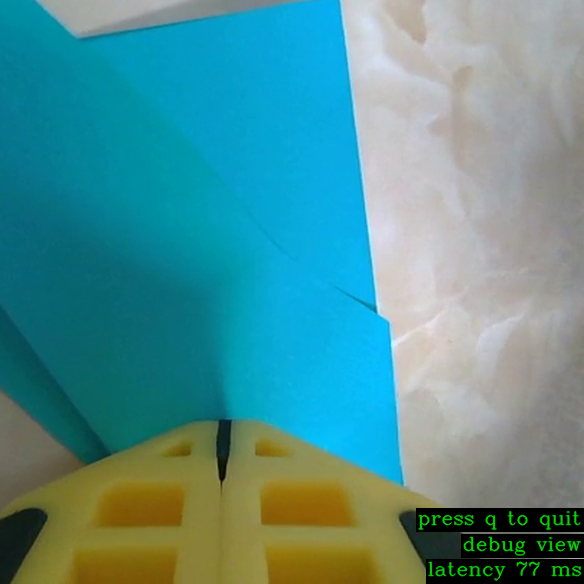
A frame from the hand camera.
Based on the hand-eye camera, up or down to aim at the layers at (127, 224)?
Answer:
Up, as the camera sees it.
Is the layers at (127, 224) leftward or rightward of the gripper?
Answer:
Left for the layers at (127, 224).
